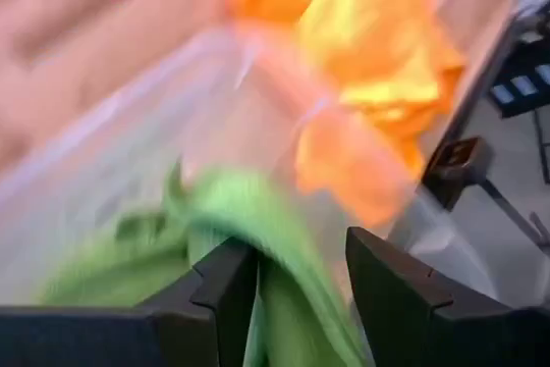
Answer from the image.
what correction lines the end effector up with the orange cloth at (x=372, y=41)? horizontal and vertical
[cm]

right by 7.7; up by 7.8

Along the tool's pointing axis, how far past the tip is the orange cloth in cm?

23.1

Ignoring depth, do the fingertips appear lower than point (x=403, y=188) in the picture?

yes

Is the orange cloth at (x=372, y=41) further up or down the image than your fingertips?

up

